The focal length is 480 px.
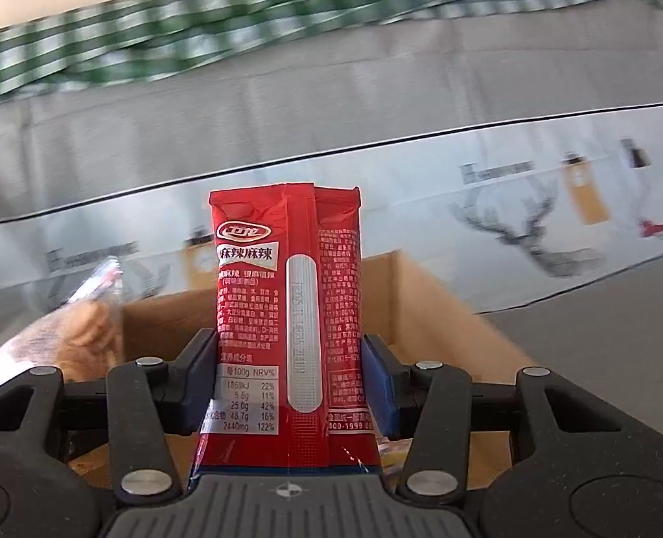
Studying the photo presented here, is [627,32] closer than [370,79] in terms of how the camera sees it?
No

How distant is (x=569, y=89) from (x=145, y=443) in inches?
35.45

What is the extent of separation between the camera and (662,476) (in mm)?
54

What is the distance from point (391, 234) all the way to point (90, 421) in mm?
632

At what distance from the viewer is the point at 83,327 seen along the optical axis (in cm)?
17.9

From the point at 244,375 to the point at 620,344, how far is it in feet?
1.609

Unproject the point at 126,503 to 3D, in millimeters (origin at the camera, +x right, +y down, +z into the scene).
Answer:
(-26, 31, 53)

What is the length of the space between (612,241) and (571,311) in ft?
0.745

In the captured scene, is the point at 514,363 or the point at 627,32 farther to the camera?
the point at 627,32

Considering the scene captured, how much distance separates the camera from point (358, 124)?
0.678 m

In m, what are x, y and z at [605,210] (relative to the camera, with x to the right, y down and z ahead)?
(0.469, -0.089, 0.727)

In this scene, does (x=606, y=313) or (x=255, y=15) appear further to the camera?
(x=255, y=15)

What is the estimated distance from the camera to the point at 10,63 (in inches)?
20.55

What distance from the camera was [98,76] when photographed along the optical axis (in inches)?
21.86

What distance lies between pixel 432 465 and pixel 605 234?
2.538ft

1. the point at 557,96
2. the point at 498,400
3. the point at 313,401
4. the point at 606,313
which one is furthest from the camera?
the point at 557,96

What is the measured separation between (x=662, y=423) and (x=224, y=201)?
431mm

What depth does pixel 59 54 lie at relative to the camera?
538mm

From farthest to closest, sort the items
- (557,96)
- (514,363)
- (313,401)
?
(557,96) → (514,363) → (313,401)

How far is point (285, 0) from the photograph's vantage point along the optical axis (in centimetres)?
62.6

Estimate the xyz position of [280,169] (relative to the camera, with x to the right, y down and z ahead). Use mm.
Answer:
(-70, -137, 659)

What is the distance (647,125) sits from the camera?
0.796 metres

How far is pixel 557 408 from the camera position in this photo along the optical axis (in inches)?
3.24
